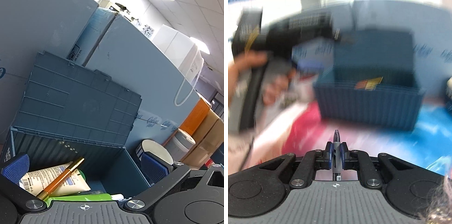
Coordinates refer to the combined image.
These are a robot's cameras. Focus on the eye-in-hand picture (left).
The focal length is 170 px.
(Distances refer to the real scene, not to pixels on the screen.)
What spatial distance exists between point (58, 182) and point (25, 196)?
0.503 ft

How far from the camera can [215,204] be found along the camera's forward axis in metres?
0.057

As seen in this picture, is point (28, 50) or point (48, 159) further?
point (48, 159)

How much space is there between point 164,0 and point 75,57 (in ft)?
13.731

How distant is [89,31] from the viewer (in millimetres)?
213

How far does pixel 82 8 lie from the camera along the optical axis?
0.622ft

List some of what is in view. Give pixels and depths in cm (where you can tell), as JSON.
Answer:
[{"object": "dark blue storage box", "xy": [108, 167], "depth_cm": 32.8}, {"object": "white tube", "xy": [76, 185], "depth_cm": 22.4}, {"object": "white cup", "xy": [155, 151]}]

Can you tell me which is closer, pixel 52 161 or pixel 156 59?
pixel 52 161

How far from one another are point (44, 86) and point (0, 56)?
0.070m

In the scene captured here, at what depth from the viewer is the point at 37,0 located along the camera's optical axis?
0.502 feet

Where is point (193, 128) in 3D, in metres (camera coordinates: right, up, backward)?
(0.363, -0.071, -0.703)

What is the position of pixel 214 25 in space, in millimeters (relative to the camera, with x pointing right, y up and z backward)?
(2145, 1714, -2736)

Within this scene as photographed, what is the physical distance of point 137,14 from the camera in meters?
3.917

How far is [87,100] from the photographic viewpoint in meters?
0.238

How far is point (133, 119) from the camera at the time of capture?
31.5 cm

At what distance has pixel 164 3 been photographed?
137.05 inches

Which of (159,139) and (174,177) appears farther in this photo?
(159,139)

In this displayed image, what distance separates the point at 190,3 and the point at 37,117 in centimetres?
360.8
